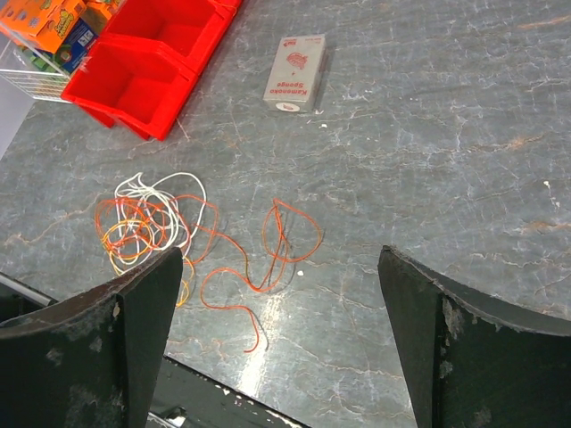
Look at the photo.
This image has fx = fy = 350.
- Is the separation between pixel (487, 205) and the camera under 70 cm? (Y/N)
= Y
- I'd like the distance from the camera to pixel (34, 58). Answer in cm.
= 61.0
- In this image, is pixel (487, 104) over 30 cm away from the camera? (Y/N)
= Y
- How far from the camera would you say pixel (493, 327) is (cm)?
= 7.0
